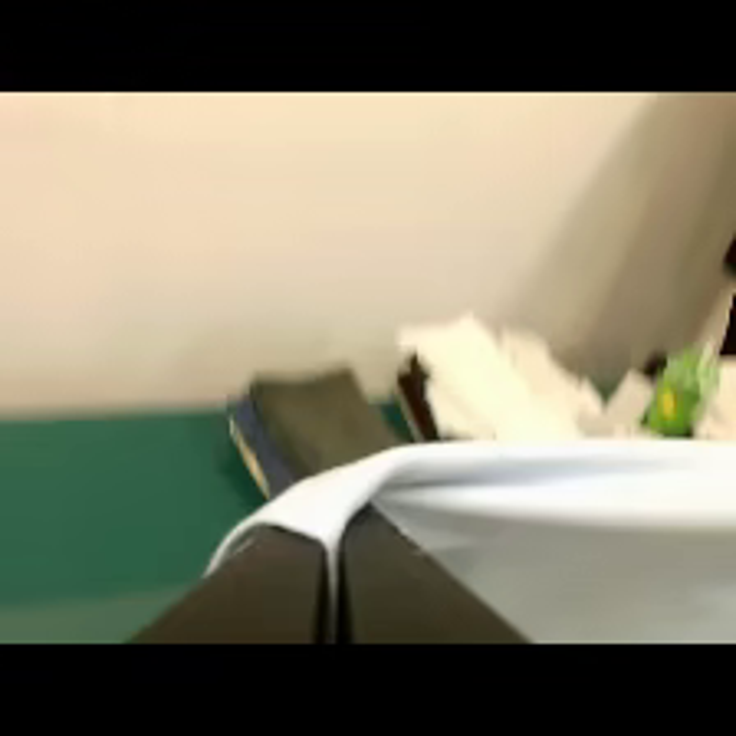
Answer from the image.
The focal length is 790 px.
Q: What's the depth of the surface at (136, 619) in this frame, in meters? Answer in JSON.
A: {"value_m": 0.818}
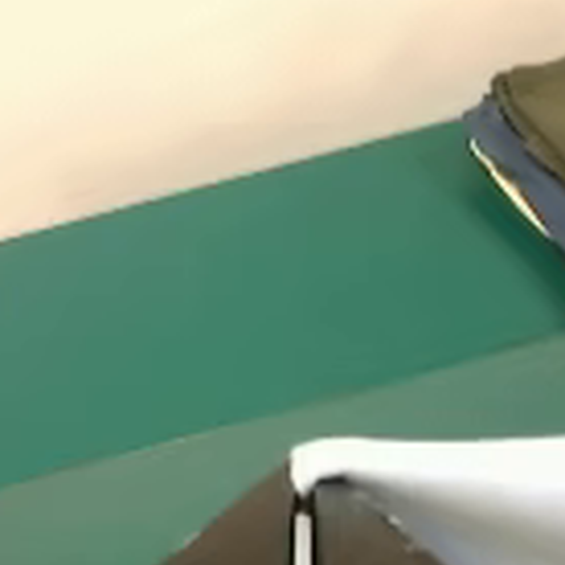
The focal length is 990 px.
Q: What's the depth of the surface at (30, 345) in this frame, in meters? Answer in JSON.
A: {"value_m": 0.926}
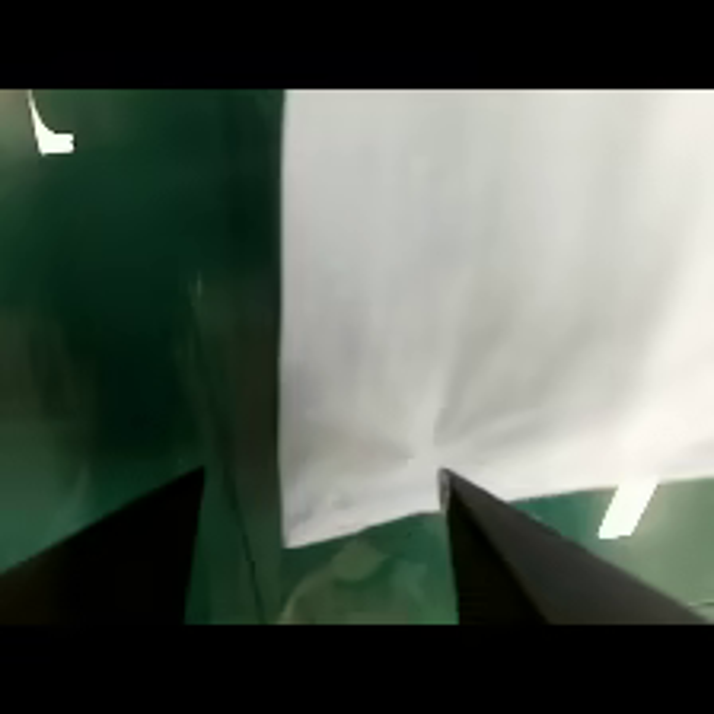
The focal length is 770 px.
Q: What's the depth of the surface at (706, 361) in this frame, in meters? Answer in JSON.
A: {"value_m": 0.169}
